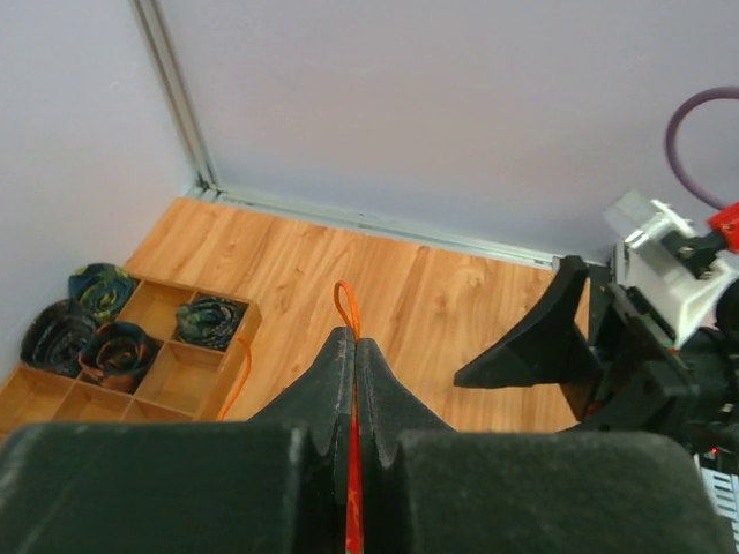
Query: Could you tell me how far apart pixel (210, 212) and pixel (0, 75) really are? Roughly is fine.
Result: approximately 37 centimetres
Query: Which object, pixel (394, 132) or pixel (428, 524), has more distance to the camera?
Result: pixel (394, 132)
Query: What is the distance between the camera and pixel (567, 161)? Roughly is fine.
Result: approximately 71 centimetres
Query: How far off is pixel (380, 25) from pixel (394, 132)? Roughly is fine.
Result: approximately 16 centimetres
Query: Is pixel (380, 25) farther from the camera than pixel (210, 212), or is it the other way around?
Result: pixel (210, 212)
